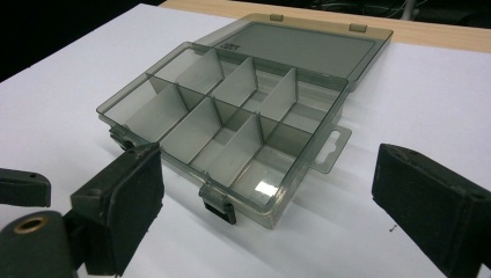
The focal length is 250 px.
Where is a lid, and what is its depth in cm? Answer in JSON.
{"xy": [335, 49], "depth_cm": 29.4}
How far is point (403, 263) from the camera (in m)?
0.152
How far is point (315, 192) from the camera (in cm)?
19.1
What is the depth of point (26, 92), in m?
0.370
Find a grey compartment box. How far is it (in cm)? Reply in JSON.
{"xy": [266, 66], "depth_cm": 24.7}
